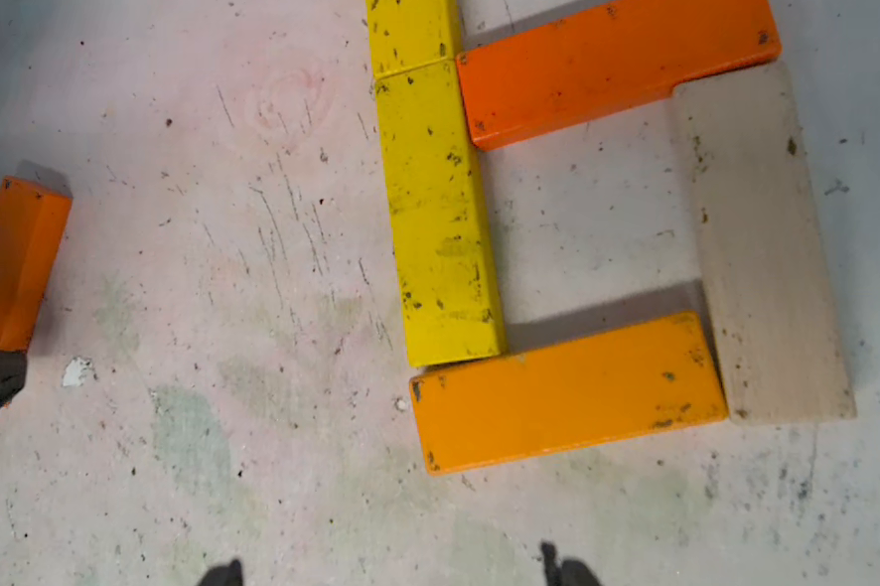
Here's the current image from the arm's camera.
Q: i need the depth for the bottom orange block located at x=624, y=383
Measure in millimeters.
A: Close to 189 mm.
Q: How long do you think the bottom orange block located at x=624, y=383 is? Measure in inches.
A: It's 3.4 in long.
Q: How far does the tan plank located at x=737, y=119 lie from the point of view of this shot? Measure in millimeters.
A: I'd estimate 186 mm.
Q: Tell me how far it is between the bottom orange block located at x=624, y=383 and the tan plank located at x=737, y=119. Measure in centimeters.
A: I get 7.5 cm.
